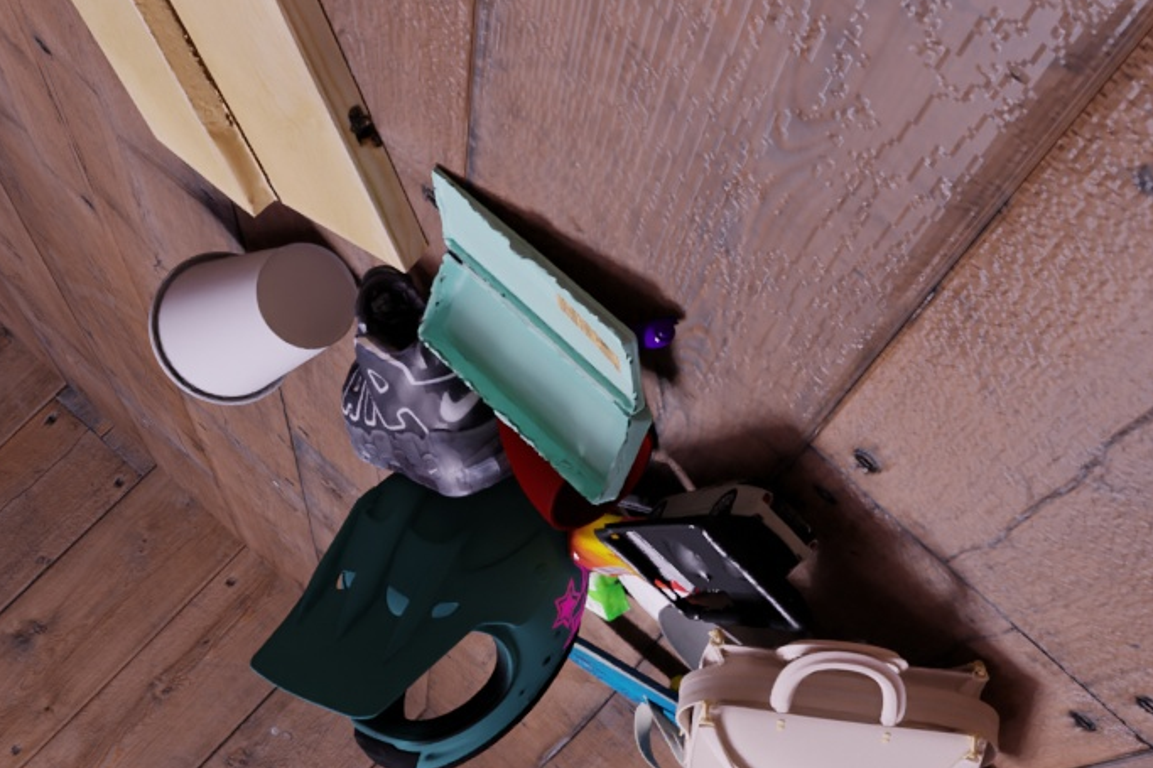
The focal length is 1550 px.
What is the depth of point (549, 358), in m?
0.896
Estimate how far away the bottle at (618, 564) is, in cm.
111.0
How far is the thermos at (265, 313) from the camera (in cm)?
126.6
